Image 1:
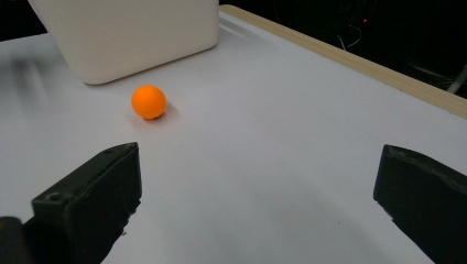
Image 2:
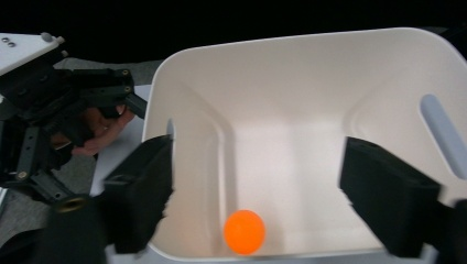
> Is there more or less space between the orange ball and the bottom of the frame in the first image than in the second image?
more
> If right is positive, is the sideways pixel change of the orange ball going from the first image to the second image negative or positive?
positive
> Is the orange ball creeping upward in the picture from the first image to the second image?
no
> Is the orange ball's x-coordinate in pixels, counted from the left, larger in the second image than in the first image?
yes
